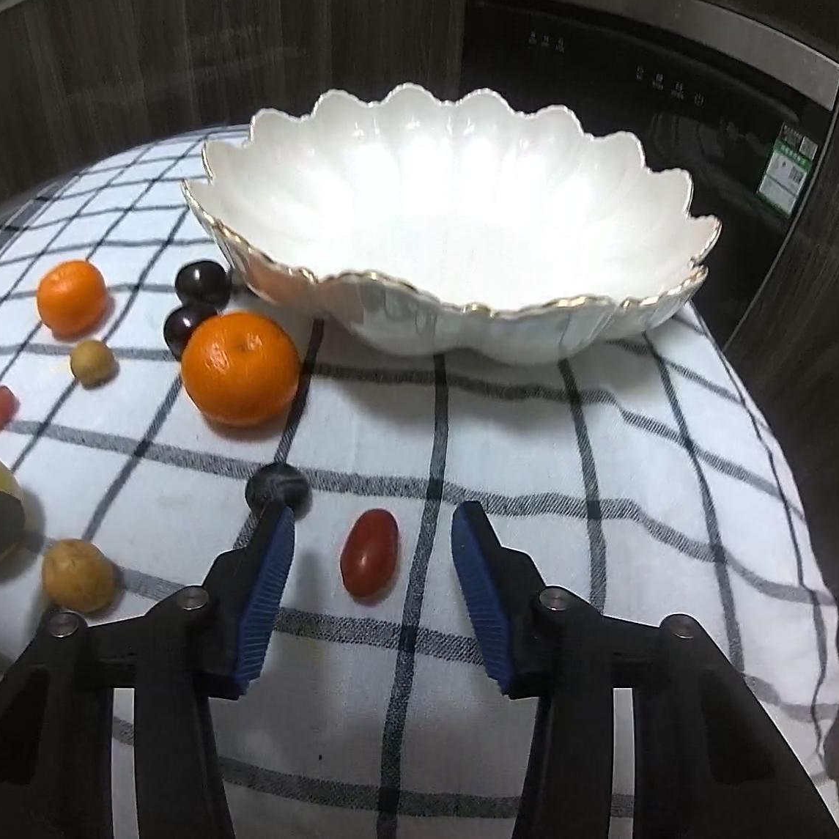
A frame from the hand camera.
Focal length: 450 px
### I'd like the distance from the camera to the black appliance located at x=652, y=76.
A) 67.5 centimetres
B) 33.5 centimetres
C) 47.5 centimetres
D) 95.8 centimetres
B)

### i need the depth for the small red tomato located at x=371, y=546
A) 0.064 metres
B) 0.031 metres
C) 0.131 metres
C)

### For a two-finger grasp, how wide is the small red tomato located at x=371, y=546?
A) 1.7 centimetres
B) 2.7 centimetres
A)

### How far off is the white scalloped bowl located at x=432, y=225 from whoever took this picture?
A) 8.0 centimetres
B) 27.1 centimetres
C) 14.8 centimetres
B)

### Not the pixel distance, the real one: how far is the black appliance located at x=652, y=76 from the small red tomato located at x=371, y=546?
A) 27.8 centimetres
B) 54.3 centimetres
B)

